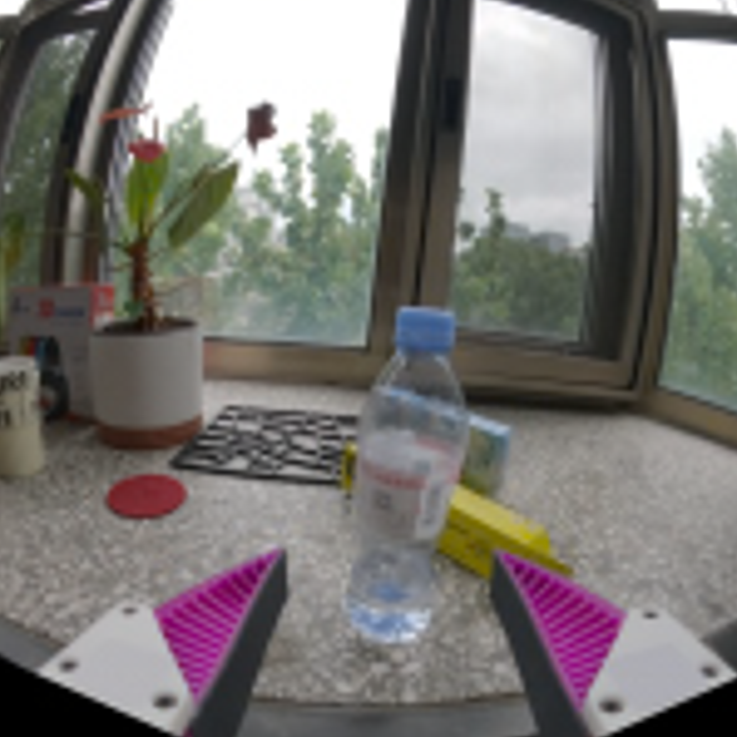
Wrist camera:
[request] Does the camera see the black trivet located at [274, 442] from a shorter distance than the potted plant located at [145, 338]? (Y/N)
[reply] N
[request] What is the true 3D distance from the red lid located at [145, 497] to the black trivet located at [274, 442] (mm)?
[reply] 211 millimeters
[request] What depth does the camera see the red lid located at [145, 497] at (mm)?
[reply] 390 millimeters
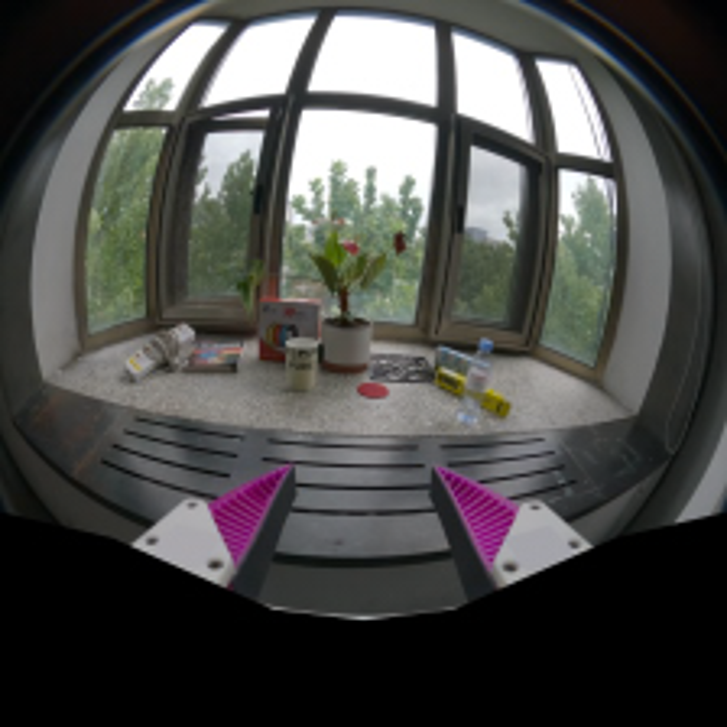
[request] Does the camera see the flowering plant located at [345, 326] from a shorter distance than the small pale cup located at [303, 365]? (Y/N)
[reply] N
[request] What is the true 3D distance from the pink lid located at [374, 391] to the flowering plant located at [345, 326] (mm)?
[reply] 246 millimeters
[request] What depth does the camera see the pink lid located at [374, 391] at (mm)?
[reply] 816 millimeters
